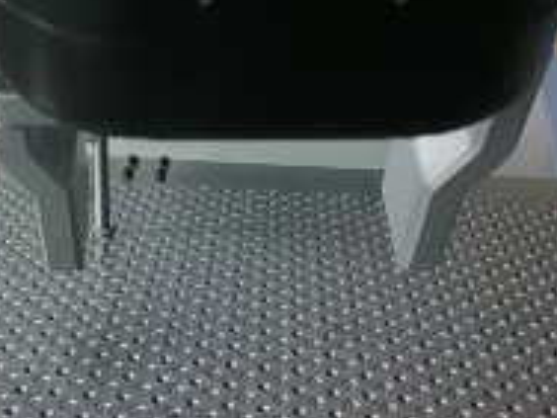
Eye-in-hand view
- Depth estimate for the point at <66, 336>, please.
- 55.9 cm.
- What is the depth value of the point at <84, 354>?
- 54.2 cm.
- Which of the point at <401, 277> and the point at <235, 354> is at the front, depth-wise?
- The point at <235, 354>.
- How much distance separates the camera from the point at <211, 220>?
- 72.4 cm.
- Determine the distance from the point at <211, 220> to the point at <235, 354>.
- 18.9 cm.
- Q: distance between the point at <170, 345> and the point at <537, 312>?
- 24.9 cm.
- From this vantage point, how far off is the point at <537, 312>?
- 62.7 cm.
